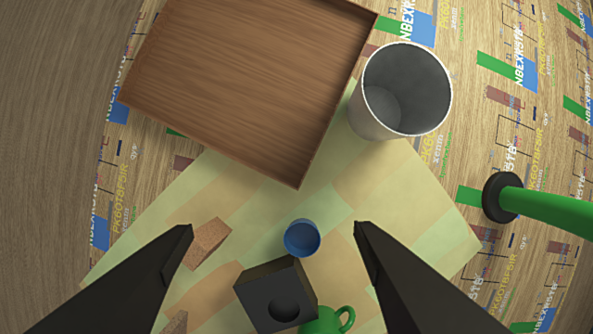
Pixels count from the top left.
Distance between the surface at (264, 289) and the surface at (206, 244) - 106 millimetres
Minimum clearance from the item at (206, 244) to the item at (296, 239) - 81 millimetres
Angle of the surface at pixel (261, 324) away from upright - 90°
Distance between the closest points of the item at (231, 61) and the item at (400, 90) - 10 millimetres
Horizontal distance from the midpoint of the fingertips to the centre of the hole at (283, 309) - 174 millimetres
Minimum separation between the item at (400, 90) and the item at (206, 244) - 232 millimetres
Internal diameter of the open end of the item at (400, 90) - 95 millimetres
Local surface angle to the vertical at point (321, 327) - 0°
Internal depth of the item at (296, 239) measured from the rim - 31 millimetres
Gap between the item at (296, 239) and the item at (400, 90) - 140 millimetres
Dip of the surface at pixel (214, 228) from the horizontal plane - 90°
